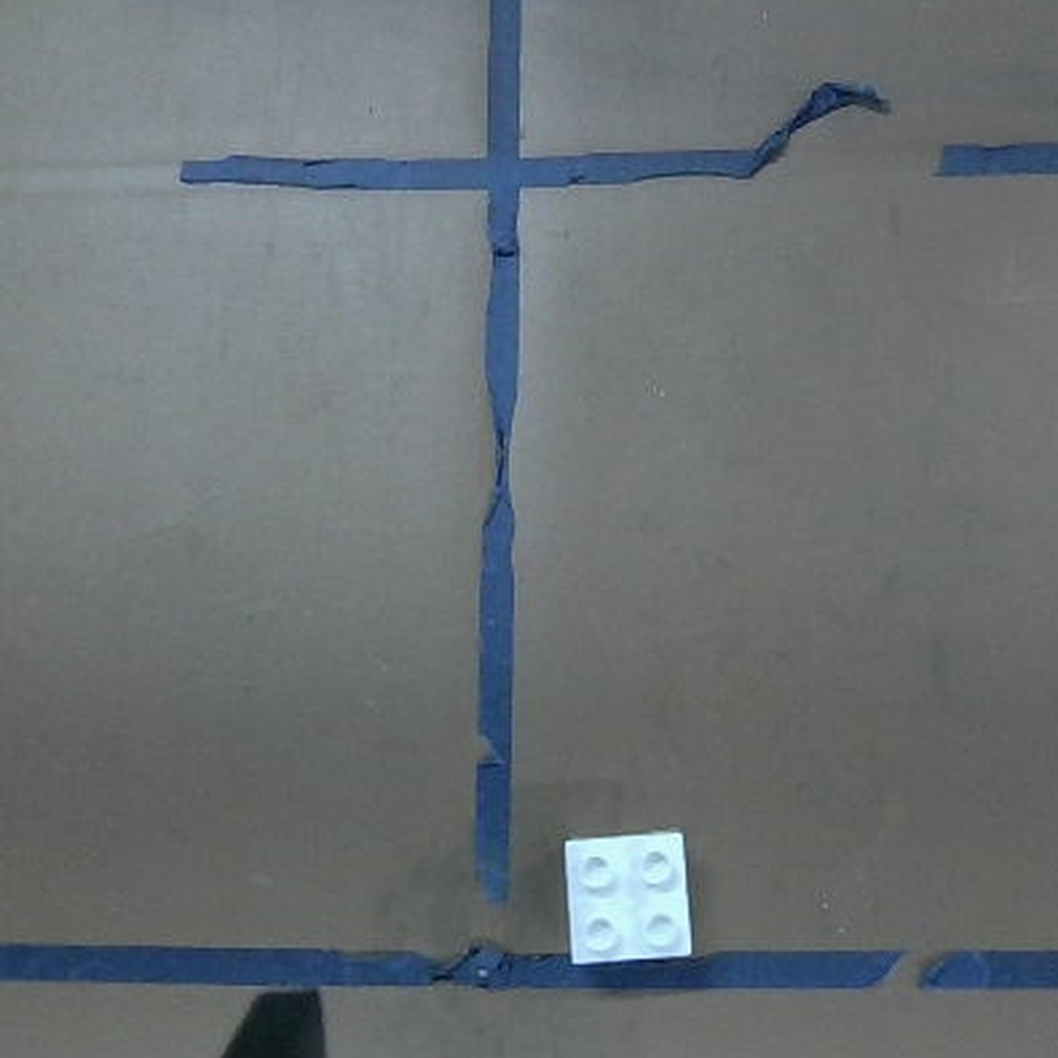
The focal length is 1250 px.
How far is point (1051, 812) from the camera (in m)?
0.347
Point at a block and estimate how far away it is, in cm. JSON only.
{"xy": [628, 882], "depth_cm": 32.9}
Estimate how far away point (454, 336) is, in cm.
37.8
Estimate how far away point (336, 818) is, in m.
0.356
